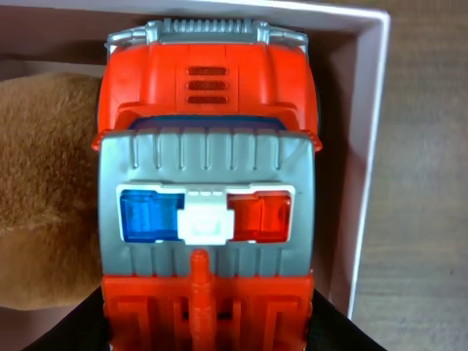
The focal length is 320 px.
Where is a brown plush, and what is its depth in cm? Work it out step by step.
Location: (3, 157)
Edge pixels: (0, 83), (2, 306)
Span in pixels = sqrt((2 - 0)^2 + (306 - 83)^2) = 223 px
True span: about 7.3 cm
Depth = focal length * true span / span in pixels = 320 * 7.3 / 223 = 10.5 cm
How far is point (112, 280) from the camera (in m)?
0.066
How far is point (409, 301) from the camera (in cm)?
19.0
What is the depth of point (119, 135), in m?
0.062
